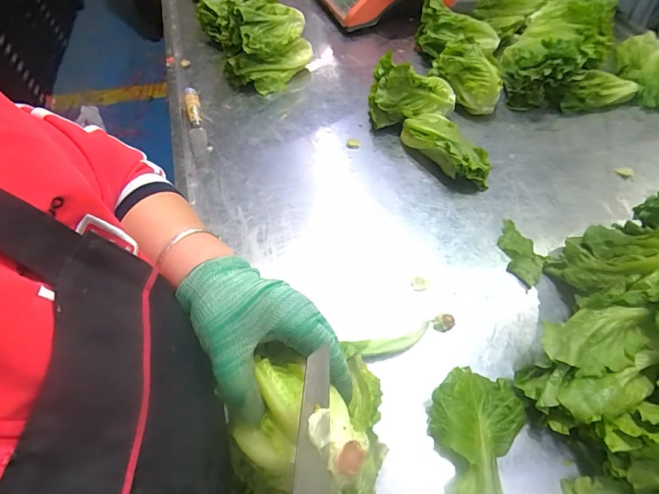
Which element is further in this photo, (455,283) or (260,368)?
(455,283)

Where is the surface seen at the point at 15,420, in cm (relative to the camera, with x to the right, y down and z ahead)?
(-13.7, 7.6, 16.6)

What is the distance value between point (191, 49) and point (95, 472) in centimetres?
90.7

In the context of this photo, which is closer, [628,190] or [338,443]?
[338,443]

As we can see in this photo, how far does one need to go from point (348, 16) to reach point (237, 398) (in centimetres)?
94.4

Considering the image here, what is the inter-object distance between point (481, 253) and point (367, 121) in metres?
0.34

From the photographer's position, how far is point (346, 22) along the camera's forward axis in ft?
3.08

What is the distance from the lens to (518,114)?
0.74m

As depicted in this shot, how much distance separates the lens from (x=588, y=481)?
0.38m

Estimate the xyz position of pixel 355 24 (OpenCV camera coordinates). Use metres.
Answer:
(0.064, -0.541, 0.919)

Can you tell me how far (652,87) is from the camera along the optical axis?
29.05 inches

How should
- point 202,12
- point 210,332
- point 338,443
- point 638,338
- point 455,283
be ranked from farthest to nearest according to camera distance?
point 202,12, point 455,283, point 638,338, point 210,332, point 338,443

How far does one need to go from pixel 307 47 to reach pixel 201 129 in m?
0.30

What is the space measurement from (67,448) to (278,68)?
749mm

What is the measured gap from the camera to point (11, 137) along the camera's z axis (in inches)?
7.86

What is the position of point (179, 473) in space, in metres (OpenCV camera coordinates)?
(-0.081, 0.122, 0.204)

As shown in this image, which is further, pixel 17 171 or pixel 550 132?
pixel 550 132

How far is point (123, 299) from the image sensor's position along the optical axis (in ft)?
0.73

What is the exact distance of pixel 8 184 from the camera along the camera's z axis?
0.19 m

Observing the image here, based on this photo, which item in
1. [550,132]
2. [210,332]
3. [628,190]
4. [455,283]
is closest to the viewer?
[210,332]

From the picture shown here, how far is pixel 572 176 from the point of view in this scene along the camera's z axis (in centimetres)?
65.4

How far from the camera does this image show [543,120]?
730 mm

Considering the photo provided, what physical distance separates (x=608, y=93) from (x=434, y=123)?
1.237ft
